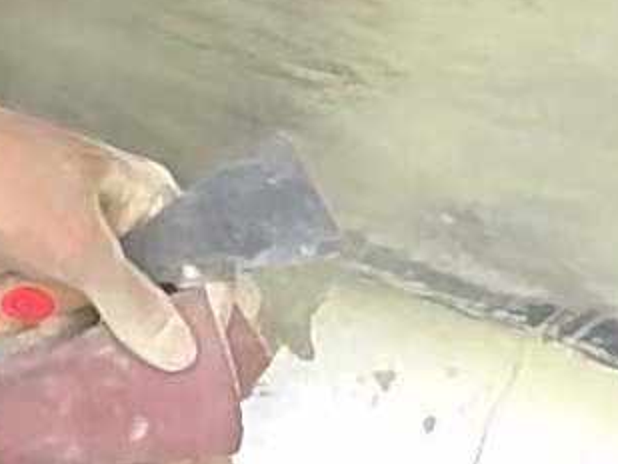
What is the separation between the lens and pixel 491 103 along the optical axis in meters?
0.69

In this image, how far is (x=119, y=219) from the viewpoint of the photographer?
44.7cm

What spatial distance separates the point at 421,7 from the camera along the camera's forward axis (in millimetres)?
634

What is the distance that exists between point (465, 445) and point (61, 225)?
1.936ft

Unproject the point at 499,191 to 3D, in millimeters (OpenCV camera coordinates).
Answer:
(115, -25, 783)

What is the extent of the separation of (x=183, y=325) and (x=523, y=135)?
319mm

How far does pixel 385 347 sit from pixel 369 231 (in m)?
0.11

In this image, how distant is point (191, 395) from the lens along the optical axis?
445 mm

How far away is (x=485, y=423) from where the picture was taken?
3.127 ft

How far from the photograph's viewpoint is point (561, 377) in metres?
0.97

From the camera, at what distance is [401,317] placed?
0.97m

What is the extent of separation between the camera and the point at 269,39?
70.8 centimetres

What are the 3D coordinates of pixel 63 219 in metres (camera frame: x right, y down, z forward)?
(-0.084, -0.004, 0.419)

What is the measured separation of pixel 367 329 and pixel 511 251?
0.476ft

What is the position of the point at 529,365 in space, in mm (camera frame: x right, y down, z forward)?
(165, 102, 971)

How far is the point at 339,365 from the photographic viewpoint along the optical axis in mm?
948

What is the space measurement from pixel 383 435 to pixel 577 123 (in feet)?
1.13
